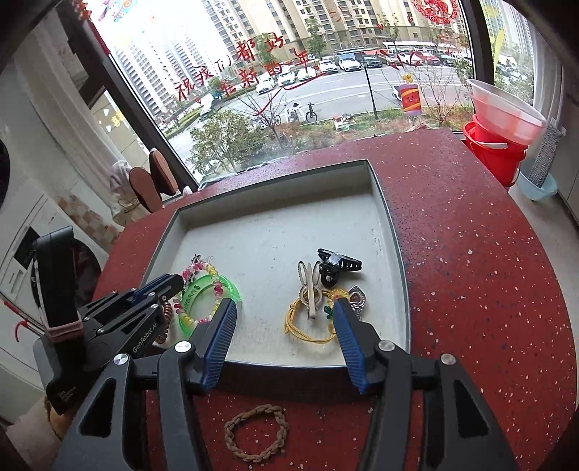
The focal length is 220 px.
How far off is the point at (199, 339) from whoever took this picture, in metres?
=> 0.083 m
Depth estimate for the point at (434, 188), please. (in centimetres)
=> 21.6 cm
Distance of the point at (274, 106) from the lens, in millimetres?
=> 876 mm
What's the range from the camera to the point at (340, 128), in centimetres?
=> 93.0 cm
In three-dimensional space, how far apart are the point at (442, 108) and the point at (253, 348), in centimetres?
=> 122.3 cm
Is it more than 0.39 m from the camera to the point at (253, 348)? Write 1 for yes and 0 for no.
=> 0
